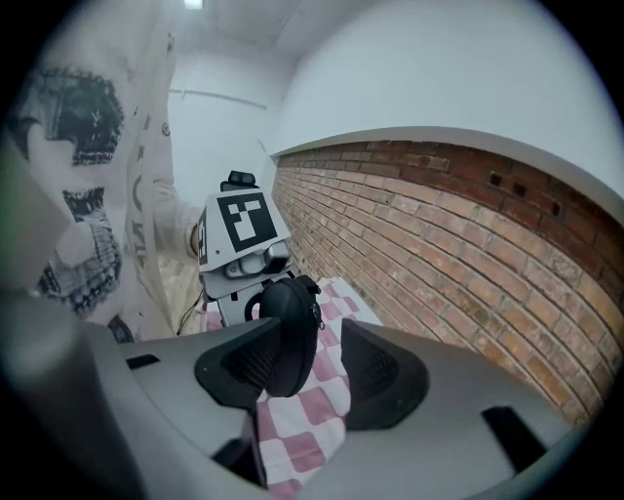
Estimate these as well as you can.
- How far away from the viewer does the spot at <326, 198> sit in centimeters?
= 92.2
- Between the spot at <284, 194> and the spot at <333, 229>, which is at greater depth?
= spot at <284, 194>
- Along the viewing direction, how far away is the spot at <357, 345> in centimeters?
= 7.6
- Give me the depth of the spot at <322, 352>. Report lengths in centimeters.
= 37.9
